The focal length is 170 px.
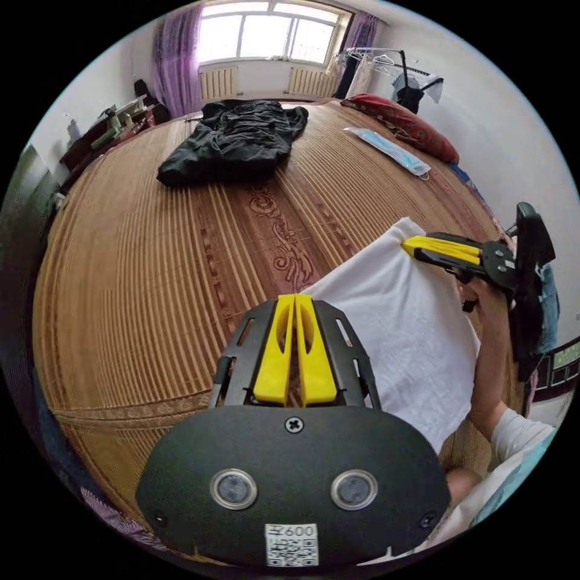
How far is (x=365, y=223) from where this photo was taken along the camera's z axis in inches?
11.40

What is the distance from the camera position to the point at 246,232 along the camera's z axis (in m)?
0.251

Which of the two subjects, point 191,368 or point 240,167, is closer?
point 191,368

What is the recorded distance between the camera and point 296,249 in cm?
25.3

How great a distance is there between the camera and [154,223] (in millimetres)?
240

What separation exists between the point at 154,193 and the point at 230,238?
0.259 metres

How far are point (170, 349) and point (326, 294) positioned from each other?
221 mm

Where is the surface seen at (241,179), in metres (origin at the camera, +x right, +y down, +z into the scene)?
(-0.103, -0.231, 0.284)

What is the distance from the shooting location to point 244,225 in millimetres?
256

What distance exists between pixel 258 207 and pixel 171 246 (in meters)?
0.164

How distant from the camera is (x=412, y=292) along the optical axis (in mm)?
234

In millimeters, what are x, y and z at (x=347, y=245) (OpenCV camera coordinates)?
(90, -83, 267)

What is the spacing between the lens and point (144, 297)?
0.655 ft

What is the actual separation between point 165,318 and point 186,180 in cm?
27.9

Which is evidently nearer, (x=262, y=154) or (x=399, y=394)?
(x=399, y=394)

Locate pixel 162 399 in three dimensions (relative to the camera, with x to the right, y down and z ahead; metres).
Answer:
(-0.175, 0.139, 0.160)

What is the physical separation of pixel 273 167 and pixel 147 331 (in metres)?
0.345

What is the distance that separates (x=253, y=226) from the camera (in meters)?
0.257

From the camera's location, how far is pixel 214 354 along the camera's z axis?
0.624 feet

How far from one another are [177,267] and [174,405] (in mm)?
198

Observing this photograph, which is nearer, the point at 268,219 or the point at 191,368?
the point at 191,368
